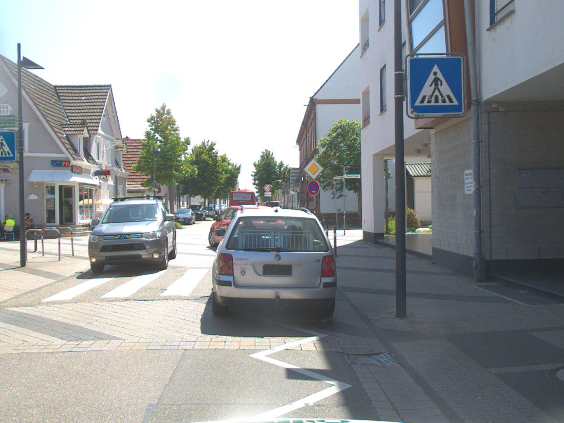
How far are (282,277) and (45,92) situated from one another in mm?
32158

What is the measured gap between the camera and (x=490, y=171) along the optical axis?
10.6 meters

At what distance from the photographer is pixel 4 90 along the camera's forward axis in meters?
30.3

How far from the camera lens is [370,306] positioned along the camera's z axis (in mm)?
8418

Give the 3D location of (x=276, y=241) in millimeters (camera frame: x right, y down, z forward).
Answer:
(-69, 372, 7382)

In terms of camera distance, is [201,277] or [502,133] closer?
[502,133]

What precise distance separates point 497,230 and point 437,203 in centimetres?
315

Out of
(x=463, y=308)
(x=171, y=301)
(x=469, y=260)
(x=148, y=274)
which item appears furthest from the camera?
(x=148, y=274)

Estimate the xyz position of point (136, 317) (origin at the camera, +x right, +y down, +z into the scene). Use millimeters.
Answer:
(-2015, 1405, 7871)

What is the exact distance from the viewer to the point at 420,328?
24.0 feet

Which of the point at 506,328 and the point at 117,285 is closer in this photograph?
the point at 506,328

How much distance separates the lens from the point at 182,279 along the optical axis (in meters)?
11.7

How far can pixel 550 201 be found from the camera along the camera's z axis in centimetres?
1059

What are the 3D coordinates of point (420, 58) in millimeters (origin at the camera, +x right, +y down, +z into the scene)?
(1876, -1971, 7722)

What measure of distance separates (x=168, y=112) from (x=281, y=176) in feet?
33.3

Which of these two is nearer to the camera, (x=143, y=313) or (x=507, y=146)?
(x=143, y=313)

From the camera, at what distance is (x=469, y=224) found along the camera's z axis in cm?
1153

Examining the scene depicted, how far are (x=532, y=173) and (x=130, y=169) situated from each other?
45.6m

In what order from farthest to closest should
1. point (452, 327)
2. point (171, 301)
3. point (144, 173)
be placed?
point (144, 173) > point (171, 301) > point (452, 327)

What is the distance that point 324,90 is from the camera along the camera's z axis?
147ft

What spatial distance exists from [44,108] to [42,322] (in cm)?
2731

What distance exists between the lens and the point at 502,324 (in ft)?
23.1

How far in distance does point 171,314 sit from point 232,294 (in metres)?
1.52
